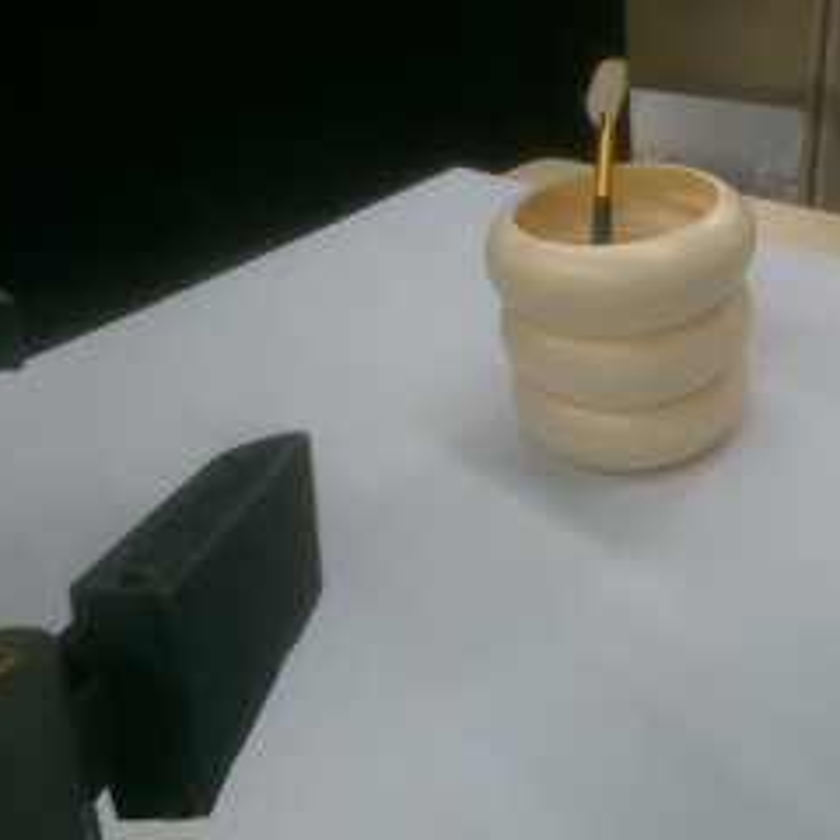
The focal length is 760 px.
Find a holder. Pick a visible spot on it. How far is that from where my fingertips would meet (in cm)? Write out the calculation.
Where the fingertips would meet: pixel (591, 463), depth ≈ 11.2 cm
Holder: pixel (624, 316), depth ≈ 26.2 cm
Forward = object depth − fingertip depth = 26.2 − 11.2 = 15.0 cm
Right of the fingertips ≈ 2.3 cm
Down from the fingertips ≈ -4.2 cm
Straight-line distance = √(forward² + right² + down²) = √(15.0² + 2.3² + (-4.2)²) = 15.7 cm
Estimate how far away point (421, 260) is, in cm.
51.0
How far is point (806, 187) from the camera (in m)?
1.900
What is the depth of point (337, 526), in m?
0.312
